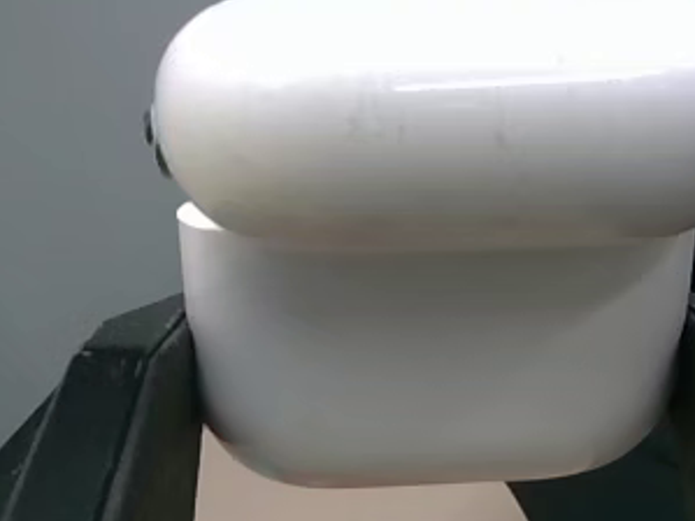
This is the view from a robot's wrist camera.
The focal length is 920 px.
depth from camera for pixel 442,140
Answer:
2.7 in.
Distance of pixel 370,459 from camera < 6 in?
Answer:
yes
Could you tell me how far apart pixel 400,382 and pixel 370,459 really are?
Answer:
~0.3 in
Estimate the camera's range to pixel 400,382.
Answer:
Maybe 3.4 in.
